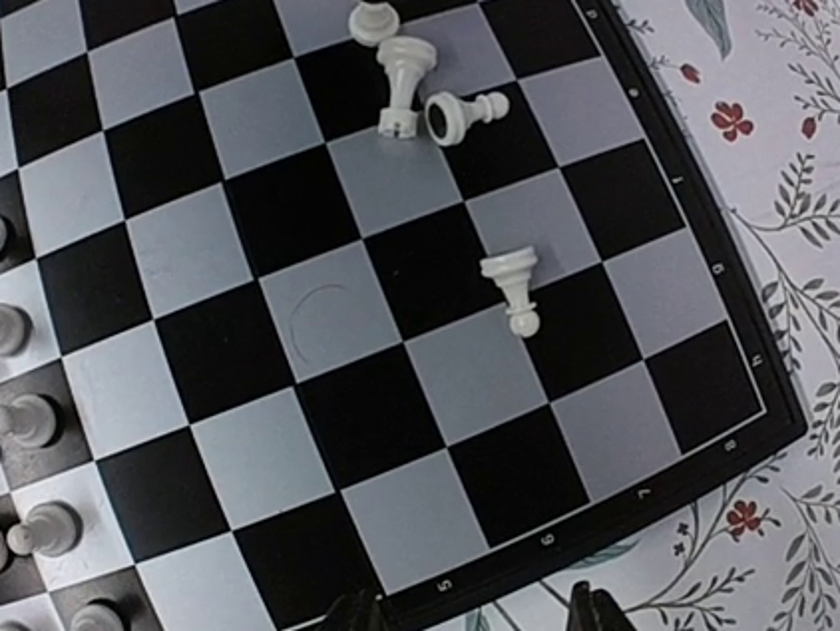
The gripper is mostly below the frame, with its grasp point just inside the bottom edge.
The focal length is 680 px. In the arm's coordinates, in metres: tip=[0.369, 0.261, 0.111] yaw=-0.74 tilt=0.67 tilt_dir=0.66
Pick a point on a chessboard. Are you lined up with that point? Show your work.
Chessboard: at (307, 413)
Spot straight below the gripper: (429, 533)
Gap right in the picture: about -0.033 m
Gap up in the picture: about 0.033 m
Picture right, in the arm's axes = (cos(yaw), sin(yaw)) = (cos(-0.74), sin(-0.74)) = (0.738, -0.674)
Picture up, in the arm's axes = (-sin(yaw), cos(yaw)) = (0.674, 0.738)
Move = gap right * picture right + gap up * picture up = -0.033 * (0.738, -0.674) + 0.033 * (0.674, 0.738) = (-0.002, 0.047) m
Goal = tip + move = (0.369, 0.261) + (-0.002, 0.047) = (0.367, 0.308) m
Distance to move = sqrt((-0.002)^2 + 0.047^2) = 0.047 m
Lined up (within 0.02 m)? 0.047 >= 0.02, so no
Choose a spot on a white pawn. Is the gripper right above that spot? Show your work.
White pawn: at (506, 269)
Spot straight below the gripper: (429, 533)
Gap right in the picture: about 0.020 m
Gap up in the picture: about 0.071 m
Picture right, in the arm's axes = (cos(yaw), sin(yaw)) = (cos(-0.74), sin(-0.74)) = (0.738, -0.674)
Picture up, in the arm's axes = (-sin(yaw), cos(yaw)) = (0.674, 0.738)
Move = gap right * picture right + gap up * picture up = 0.020 * (0.738, -0.674) + 0.071 * (0.674, 0.738) = (0.063, 0.039) m
Goal = tip + move = (0.369, 0.261) + (0.063, 0.039) = (0.432, 0.300) m
Distance to move = sqrt(0.063^2 + 0.039^2) = 0.074 m
Lined up (within 0.02 m)? 0.074 >= 0.02, so no
